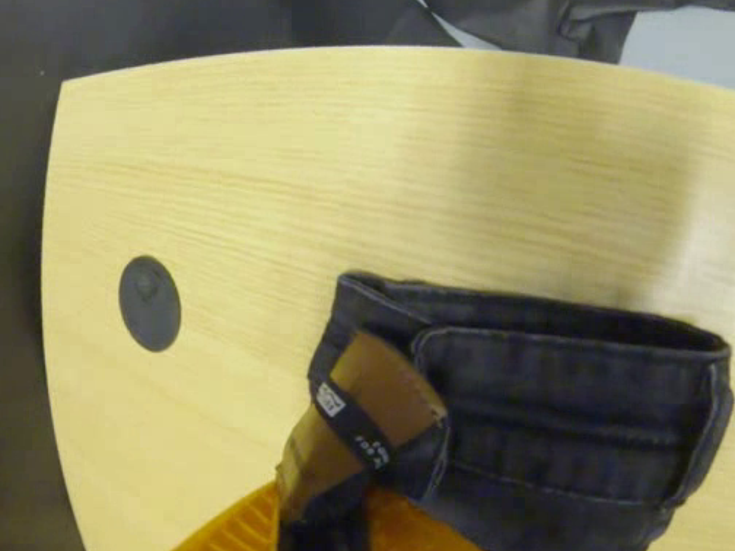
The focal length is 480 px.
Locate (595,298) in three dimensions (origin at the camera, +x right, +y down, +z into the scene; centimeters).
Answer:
(7.4, 0.8, 13.9)

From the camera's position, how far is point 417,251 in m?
0.164

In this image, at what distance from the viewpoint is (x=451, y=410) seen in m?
0.149

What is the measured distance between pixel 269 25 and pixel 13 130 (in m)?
0.227

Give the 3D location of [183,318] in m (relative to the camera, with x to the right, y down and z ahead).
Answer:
(-0.092, 0.024, 0.221)

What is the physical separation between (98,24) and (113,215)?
0.563ft

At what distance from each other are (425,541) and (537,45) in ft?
2.848

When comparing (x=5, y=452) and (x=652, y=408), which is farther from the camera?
(x=5, y=452)

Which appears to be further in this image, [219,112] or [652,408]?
[219,112]

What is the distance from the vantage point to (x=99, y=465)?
0.969ft

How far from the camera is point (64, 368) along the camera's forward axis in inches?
11.59

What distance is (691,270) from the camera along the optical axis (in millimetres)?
123

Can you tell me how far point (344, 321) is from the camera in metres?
0.171

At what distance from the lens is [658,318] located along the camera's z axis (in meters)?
0.127

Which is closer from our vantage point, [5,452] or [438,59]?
[438,59]

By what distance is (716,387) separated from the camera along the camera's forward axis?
4.36 inches

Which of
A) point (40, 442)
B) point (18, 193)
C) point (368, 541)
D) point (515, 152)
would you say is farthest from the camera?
point (40, 442)

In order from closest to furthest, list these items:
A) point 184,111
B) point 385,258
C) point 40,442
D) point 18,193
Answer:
point 385,258, point 184,111, point 18,193, point 40,442

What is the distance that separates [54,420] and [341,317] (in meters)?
0.329

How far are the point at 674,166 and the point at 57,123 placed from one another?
356 millimetres

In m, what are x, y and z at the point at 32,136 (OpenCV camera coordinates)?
(-0.232, -0.115, 0.256)

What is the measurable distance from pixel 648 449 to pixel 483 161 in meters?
0.120

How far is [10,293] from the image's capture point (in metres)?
0.277
